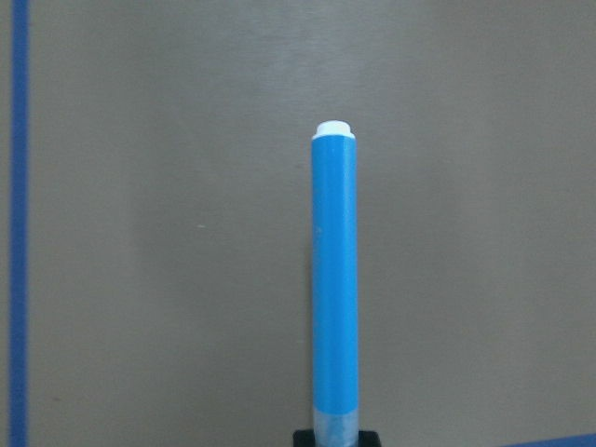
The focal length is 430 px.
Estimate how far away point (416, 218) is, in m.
0.23
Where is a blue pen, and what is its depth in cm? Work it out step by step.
Location: (333, 142)
Opposite edges: (313, 284), (356, 283)
Apparent span = √((356 - 313)² + (284 - 283)²) = 43 px
Real span ≈ 1.3 cm
Depth = focal length · real span / apparent span = 430 · 1.3 / 43 = 13.0 cm
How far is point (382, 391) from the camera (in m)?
0.22
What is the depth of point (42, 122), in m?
0.23
